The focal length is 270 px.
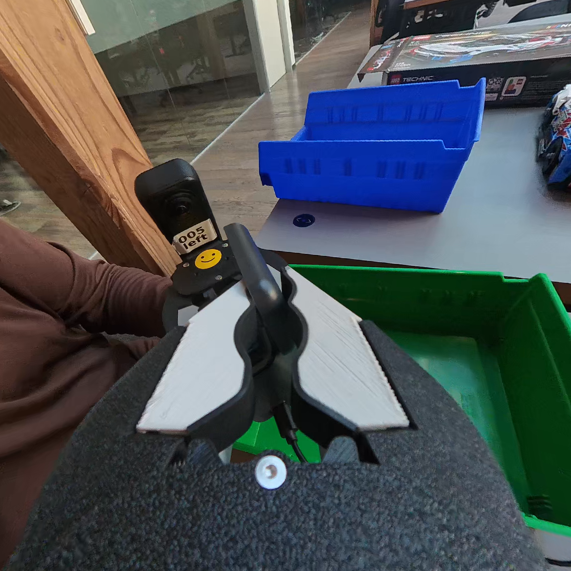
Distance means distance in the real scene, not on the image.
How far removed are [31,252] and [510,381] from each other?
563 mm

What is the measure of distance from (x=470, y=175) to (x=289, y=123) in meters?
2.929

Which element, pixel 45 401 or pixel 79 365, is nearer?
pixel 45 401

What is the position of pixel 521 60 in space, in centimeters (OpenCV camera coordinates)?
(43.0, -40.9, 53.6)

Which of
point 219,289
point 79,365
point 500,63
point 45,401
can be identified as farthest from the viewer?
point 500,63

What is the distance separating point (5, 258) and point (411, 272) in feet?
1.481

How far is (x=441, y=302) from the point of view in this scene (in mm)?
324

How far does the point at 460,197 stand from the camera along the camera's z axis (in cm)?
42.0

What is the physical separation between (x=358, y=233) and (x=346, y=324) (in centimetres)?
33.1

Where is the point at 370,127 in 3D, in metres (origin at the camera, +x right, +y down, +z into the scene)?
(0.159, -0.294, 0.530)

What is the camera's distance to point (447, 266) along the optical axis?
337 mm

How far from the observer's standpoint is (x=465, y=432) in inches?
2.48

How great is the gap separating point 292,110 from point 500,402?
3619 millimetres

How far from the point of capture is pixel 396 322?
14.40 inches

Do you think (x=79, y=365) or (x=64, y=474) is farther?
(x=79, y=365)

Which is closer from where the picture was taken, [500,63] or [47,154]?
[47,154]

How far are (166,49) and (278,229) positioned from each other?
4.364 meters

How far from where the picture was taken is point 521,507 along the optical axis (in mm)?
236

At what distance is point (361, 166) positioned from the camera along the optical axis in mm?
390

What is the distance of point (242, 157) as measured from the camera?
102.20 inches

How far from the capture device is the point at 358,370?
0.255 ft

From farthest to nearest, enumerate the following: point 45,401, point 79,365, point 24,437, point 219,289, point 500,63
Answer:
1. point 500,63
2. point 79,365
3. point 45,401
4. point 24,437
5. point 219,289

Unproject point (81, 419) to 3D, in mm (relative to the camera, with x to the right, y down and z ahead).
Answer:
(-244, 162, 308)
